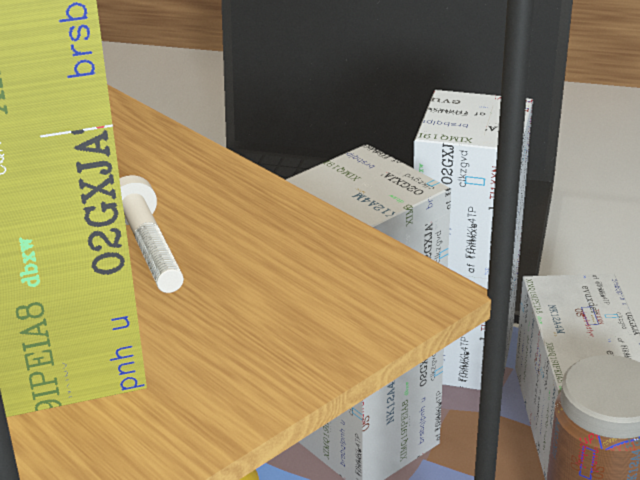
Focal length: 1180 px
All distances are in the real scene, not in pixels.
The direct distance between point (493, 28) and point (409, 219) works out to 0.392 m.
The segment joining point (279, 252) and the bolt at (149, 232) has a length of 0.060 m.
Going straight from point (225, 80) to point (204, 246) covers 0.566 m.
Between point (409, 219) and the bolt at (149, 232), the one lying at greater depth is point (409, 219).
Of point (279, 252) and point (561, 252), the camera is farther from point (561, 252).
